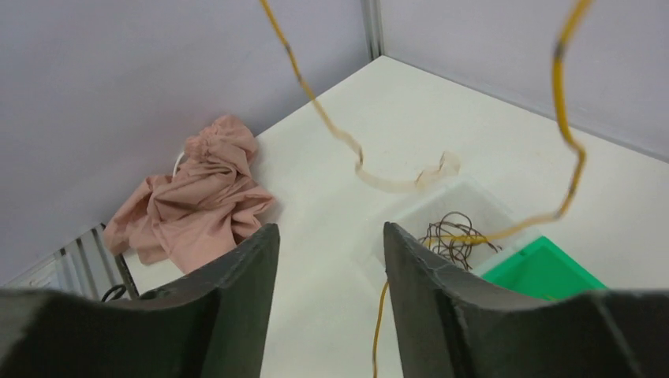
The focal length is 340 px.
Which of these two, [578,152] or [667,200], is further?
[578,152]

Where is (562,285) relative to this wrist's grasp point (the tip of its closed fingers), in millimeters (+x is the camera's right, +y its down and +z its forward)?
(248, 86, 214)

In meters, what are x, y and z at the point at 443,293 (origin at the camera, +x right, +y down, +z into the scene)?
(0.024, 0.022, 0.073)

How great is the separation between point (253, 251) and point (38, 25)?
0.57 m

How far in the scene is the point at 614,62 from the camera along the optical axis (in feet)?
1.62

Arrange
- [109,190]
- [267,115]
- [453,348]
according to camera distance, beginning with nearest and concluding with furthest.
[453,348] < [109,190] < [267,115]

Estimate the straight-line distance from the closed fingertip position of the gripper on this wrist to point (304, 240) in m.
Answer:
0.39

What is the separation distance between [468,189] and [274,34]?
1.622 feet

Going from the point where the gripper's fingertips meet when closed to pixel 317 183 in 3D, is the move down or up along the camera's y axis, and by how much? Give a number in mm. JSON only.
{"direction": "up", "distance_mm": 28}

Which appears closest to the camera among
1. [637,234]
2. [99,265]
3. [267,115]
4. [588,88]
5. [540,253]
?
[540,253]

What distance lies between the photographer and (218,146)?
568 mm

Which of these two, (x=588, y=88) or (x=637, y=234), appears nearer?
(x=637, y=234)

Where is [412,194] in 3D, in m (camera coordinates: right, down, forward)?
(0.126, 0.006, 0.544)

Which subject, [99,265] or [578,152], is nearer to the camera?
[578,152]

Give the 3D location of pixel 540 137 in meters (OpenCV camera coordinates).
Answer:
(0.346, -0.088, 0.566)

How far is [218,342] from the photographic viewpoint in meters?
0.07

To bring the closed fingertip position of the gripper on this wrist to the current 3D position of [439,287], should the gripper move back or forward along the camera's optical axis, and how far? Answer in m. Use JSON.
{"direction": "back", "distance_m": 0.072}

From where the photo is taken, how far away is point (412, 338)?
92 millimetres

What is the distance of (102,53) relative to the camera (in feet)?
1.71

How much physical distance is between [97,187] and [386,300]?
1.790ft

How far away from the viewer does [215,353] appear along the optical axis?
68 mm

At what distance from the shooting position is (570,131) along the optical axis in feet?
1.84

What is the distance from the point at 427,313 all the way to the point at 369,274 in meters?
0.40

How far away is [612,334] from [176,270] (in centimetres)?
59.0

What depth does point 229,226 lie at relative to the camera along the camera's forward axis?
518mm

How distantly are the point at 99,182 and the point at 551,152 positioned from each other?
775mm

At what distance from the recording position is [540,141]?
1.833ft
